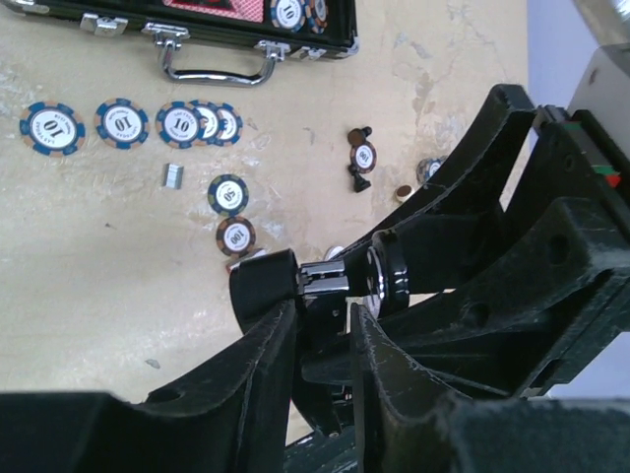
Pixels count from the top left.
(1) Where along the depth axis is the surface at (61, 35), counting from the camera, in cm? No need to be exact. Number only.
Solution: 33
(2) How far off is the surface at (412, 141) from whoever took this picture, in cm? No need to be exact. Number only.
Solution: 56
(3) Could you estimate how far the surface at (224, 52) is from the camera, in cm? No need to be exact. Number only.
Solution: 40
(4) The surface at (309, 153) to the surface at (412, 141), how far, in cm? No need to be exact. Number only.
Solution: 17
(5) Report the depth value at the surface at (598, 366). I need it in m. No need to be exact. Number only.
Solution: 0.72
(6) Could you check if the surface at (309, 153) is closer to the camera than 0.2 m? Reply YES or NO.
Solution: NO.
